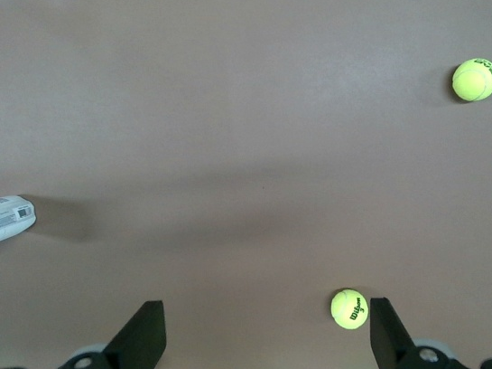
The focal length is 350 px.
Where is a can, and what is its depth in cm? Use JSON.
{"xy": [13, 217], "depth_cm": 61.7}
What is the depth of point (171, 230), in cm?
67.1
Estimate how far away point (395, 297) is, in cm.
67.5
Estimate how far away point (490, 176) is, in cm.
62.3
